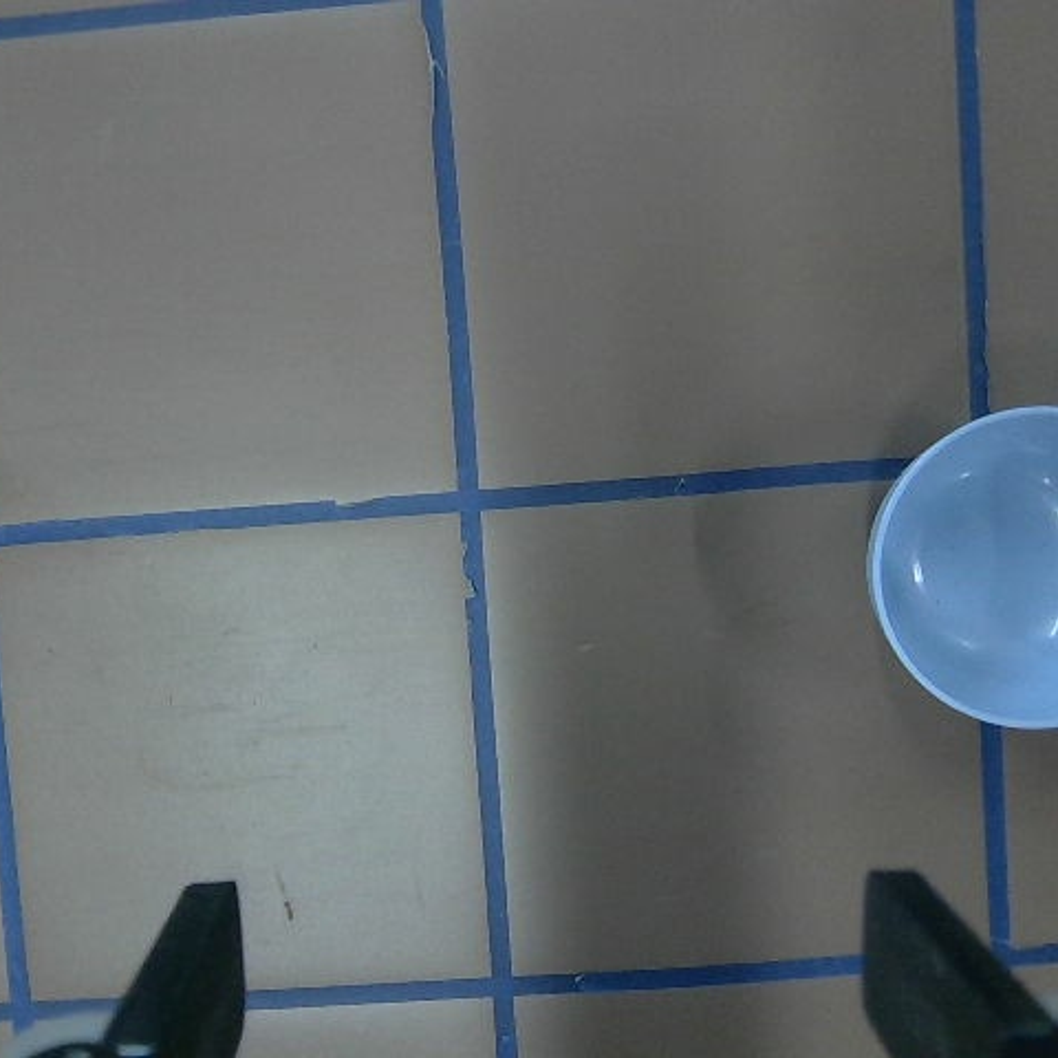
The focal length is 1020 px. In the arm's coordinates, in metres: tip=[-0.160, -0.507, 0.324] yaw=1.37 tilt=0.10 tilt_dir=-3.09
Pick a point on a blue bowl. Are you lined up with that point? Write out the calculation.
Blue bowl: at (1017, 552)
Where the gripper would land: (517, 644)
Gap right in the image ≈ 0.231 m
Gap up in the image ≈ 0.039 m
Image right, in the arm's axes = (cos(yaw), sin(yaw)) = (cos(1.37), sin(1.37)) = (0.199, 0.980)
Image up, in the arm's axes = (-sin(yaw), cos(yaw)) = (-0.980, 0.199)
Move = gap right × image right + gap up × image up = 0.231 × (0.199, 0.980) + 0.039 × (-0.980, 0.199) = (0.008, 0.234) m
Goal = tip + move = (-0.160, -0.507) + (0.008, 0.234) = (-0.152, -0.273) m
Length of the move = √(0.008² + 0.234²) = 0.234 m
Lined up (within 0.02 m)? 0.234 ≥ 0.02, so no
